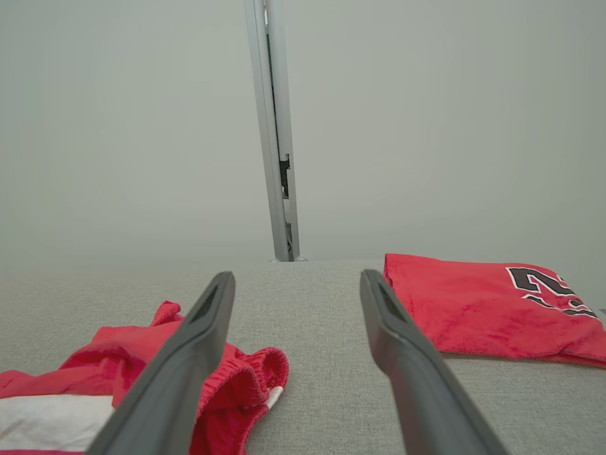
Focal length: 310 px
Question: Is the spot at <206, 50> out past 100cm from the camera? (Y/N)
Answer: N

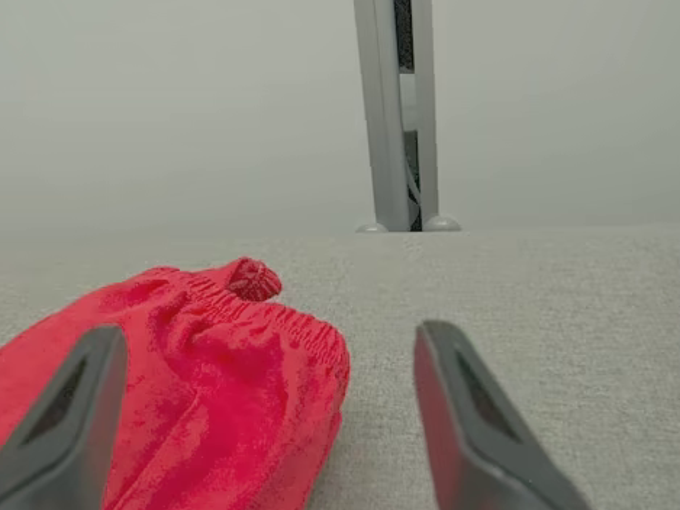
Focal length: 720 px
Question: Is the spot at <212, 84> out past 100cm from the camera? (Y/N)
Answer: N

